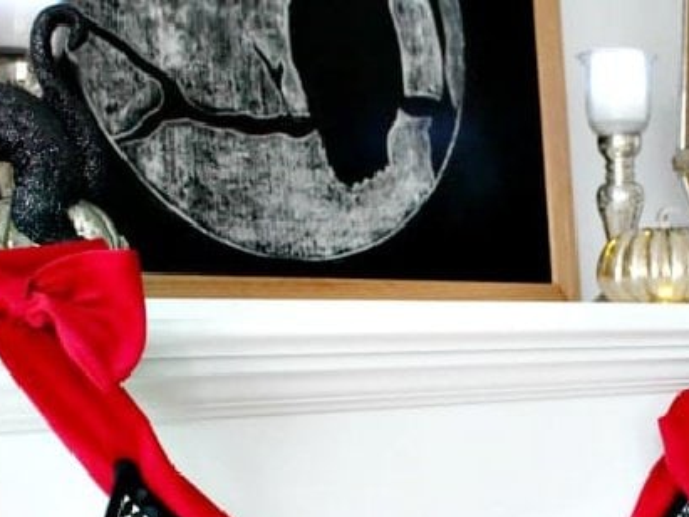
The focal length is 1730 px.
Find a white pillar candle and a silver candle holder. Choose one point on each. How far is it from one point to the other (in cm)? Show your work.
White pillar candle: at (617, 89), depth ≈ 202.4 cm
Silver candle holder: at (617, 128), depth ≈ 205.0 cm
Offset across the image ≈ 4.1 cm
Depth offset = 205.0 - 202.4 = 2.6 cm
Total distance = √(offset across the image² + depth offset²) = √(4.1² + 2.6²) = 4.9 cm
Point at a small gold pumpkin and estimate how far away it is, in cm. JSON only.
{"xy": [9, 235], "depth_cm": 158.7}
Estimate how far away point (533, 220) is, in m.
2.058
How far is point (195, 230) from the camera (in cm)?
178.4
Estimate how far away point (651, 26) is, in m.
2.300
